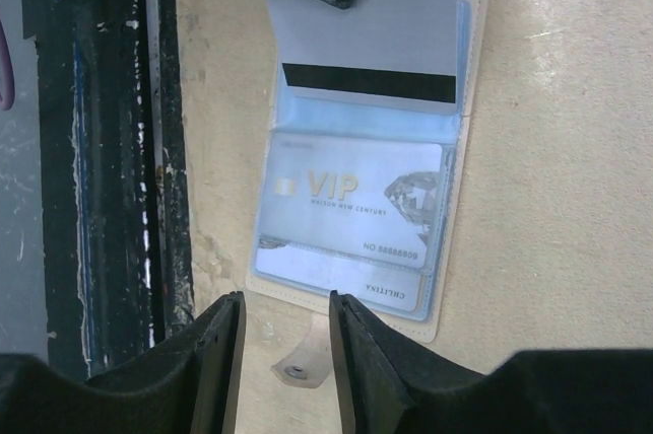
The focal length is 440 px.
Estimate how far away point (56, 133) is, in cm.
33.1
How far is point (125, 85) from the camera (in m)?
0.299
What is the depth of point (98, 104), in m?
0.312
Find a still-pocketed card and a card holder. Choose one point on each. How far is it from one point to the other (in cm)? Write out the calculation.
Still-pocketed card: pixel (352, 188), depth ≈ 20.7 cm
Card holder: pixel (365, 157), depth ≈ 20.4 cm
Difference across the image ≈ 1.5 cm
Depth difference = 20.7 - 20.4 = 0.3 cm
Straight-line distance = sqrt(difference across the image^2 + depth difference^2) = sqrt(1.5^2 + 0.3^2) = 1.5 cm
